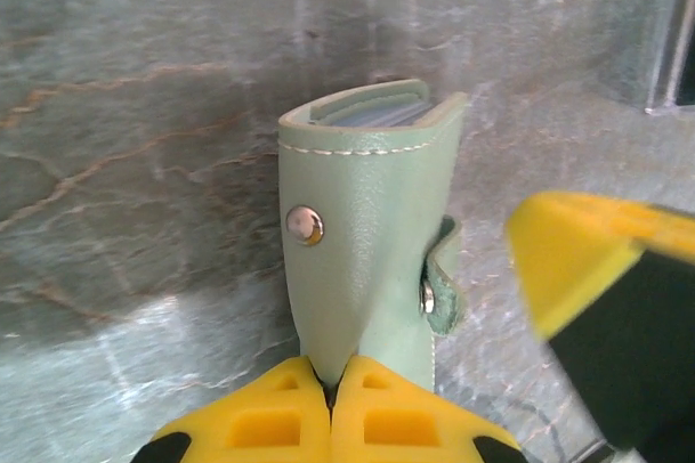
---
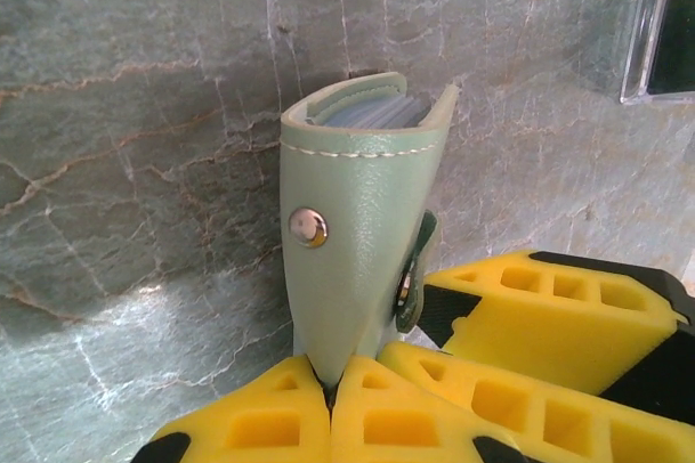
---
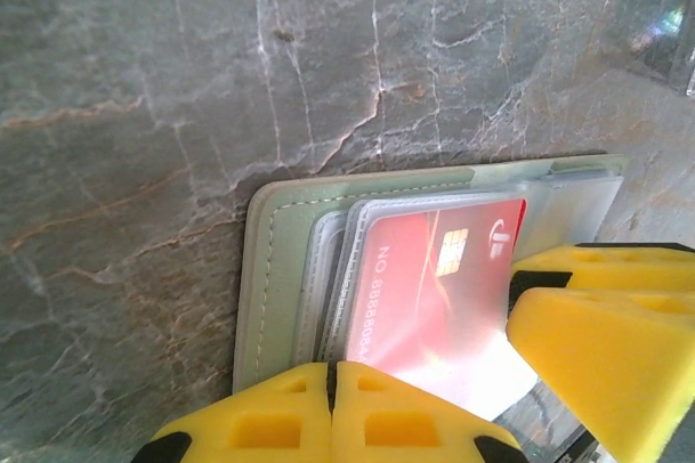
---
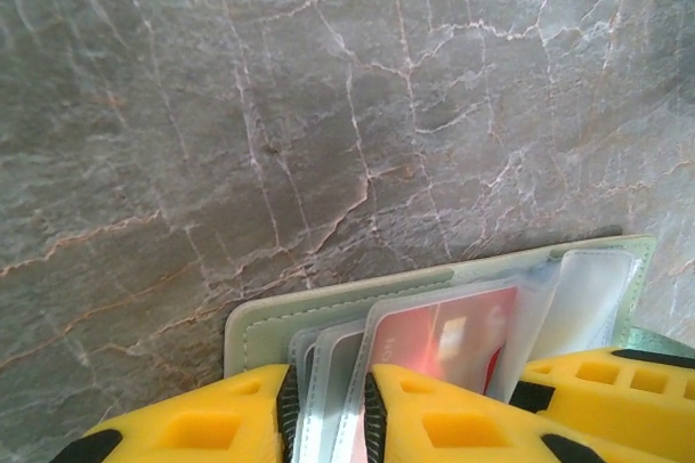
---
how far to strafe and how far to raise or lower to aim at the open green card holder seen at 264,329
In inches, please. Left by 0.5 inches, up by 0.5 inches
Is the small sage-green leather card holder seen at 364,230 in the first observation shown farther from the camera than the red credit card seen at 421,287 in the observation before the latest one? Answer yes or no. No
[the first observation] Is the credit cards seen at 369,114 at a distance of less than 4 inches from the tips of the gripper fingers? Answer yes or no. Yes
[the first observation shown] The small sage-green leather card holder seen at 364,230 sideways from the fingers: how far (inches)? Right by 0.2 inches
